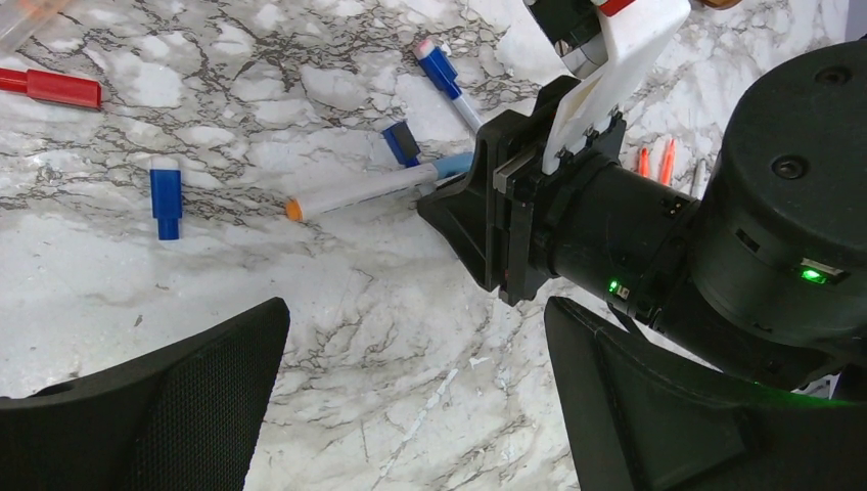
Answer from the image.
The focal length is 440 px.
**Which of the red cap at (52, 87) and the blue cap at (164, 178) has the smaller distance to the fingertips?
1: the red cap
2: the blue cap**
2

